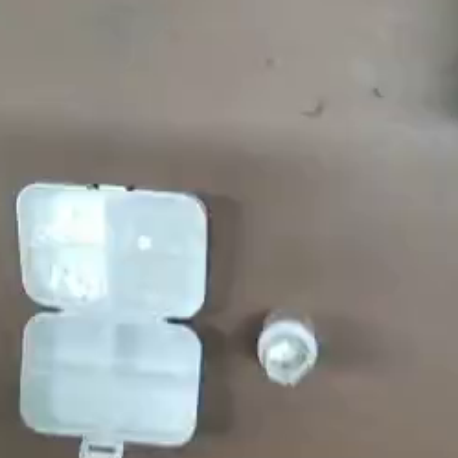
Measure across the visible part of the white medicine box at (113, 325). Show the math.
Actual size ≈ 9.5 cm
Edge pixels: (28, 325), (184, 325)
Apparent size = 184 − 28 = 156 px
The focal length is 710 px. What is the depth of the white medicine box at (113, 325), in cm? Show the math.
Distance = focal length × actual size / apparent size = 710 × 9.5 / 156 = 43.2 cm
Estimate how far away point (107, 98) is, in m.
0.408
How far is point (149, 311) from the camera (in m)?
0.426
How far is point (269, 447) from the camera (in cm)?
46.1
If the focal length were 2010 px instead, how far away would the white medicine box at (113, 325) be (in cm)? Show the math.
Distance = focal length × actual size / apparent size = 2010 × 9.5 / 156 = 122.4 cm
